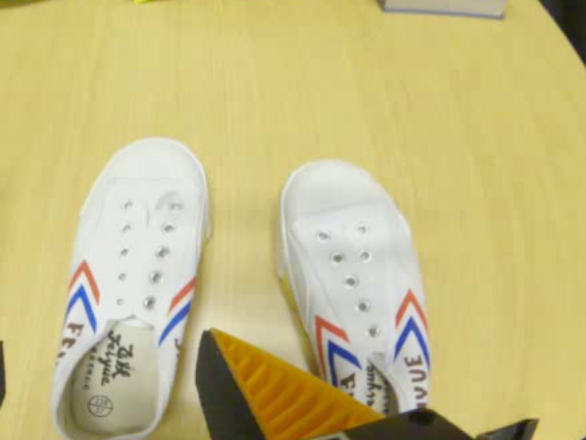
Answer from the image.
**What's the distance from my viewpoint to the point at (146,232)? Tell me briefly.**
About 0.257 m from the camera.

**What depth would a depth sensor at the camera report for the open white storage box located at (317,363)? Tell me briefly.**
I can't answer that: there isn't an open white storage box in the photo.

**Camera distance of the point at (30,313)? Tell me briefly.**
The depth is 0.257 m.

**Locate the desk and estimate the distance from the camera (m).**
(274,73), 0.378 m

